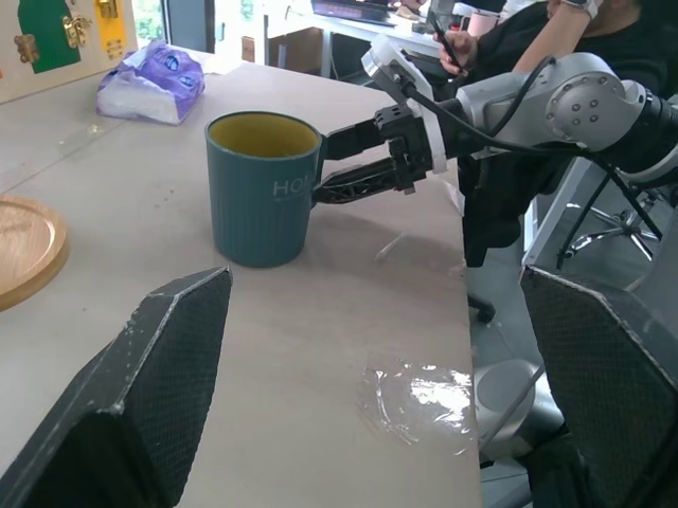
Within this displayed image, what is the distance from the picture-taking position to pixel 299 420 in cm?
22.5

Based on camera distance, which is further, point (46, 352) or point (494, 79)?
point (494, 79)

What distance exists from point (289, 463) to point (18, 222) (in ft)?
0.87

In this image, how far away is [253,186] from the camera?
27.3cm

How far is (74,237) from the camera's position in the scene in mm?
315

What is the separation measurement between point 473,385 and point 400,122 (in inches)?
7.67

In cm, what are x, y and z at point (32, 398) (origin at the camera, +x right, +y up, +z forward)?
(-15.9, -7.4, 21.3)

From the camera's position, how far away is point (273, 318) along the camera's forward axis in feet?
0.92

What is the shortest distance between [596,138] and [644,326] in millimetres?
305

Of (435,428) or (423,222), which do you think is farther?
(423,222)

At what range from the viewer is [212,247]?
32.7 cm

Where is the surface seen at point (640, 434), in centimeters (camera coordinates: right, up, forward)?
(4.6, -2.7, 6.2)

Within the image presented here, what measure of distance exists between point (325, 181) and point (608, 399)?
0.30 metres

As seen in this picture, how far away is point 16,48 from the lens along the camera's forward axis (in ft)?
1.53

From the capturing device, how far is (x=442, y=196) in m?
0.45

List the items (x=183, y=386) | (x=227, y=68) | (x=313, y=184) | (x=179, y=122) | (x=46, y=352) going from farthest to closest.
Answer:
(x=227, y=68) > (x=179, y=122) > (x=313, y=184) > (x=46, y=352) > (x=183, y=386)

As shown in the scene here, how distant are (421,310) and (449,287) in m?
0.04

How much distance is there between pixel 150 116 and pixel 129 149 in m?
0.07

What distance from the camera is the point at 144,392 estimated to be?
0.06 m

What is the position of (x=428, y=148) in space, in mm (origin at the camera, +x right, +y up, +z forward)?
(68, 82, 320)

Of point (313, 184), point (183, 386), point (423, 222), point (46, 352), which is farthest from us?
point (423, 222)

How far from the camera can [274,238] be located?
30.3cm

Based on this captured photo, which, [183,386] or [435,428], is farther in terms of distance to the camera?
[435,428]
